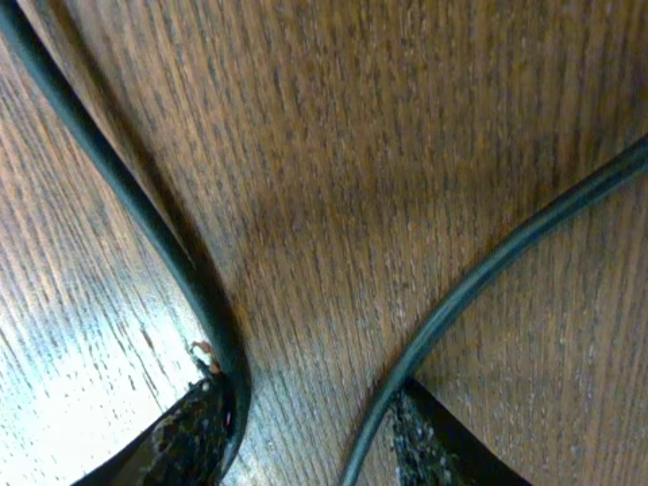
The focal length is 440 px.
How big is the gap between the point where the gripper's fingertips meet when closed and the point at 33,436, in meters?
0.067

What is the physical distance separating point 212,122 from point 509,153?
4.9 cm

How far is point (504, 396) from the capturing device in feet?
0.318

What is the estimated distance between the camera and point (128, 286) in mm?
84

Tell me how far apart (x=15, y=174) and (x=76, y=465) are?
7.3 cm

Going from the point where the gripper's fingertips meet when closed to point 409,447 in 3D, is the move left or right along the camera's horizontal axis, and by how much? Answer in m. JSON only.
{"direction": "right", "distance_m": 0.018}

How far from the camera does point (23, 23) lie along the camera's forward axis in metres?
0.063

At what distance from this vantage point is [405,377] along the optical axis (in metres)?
0.091

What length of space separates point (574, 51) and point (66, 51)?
0.078 metres

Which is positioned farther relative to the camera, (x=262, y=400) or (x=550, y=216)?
(x=262, y=400)

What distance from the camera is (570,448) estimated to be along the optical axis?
104 millimetres

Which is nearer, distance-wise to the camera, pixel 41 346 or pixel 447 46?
pixel 447 46

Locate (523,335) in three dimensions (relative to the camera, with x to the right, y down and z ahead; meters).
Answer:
(0.041, 0.019, 0.090)

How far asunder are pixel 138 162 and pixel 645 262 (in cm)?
9.4

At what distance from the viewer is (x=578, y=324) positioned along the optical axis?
0.089m

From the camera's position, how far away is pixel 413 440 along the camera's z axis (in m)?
0.080

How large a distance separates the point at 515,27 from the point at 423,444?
0.223ft

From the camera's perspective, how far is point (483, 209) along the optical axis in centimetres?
7.8

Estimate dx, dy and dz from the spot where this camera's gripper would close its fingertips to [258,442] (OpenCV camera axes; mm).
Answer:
(-13, 13, 7)

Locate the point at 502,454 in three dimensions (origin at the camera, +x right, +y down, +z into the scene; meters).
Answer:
(0.043, 0.051, 0.105)

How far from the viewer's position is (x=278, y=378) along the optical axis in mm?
94

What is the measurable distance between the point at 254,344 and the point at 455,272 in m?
0.043

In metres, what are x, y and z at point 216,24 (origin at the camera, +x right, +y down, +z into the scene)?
(-0.016, -0.033, 0.065)

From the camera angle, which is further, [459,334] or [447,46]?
[459,334]
